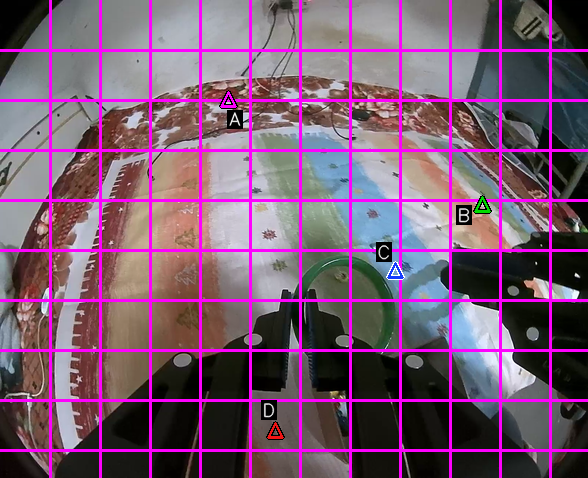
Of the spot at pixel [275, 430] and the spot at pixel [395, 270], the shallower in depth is the spot at pixel [275, 430].
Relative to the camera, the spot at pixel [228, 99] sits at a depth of 69.0 centimeters.
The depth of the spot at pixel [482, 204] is 47.3 centimeters.
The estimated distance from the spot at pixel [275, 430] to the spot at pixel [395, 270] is 27.5 centimeters.
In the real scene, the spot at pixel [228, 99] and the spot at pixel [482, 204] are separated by 91.3 centimeters, point to point.
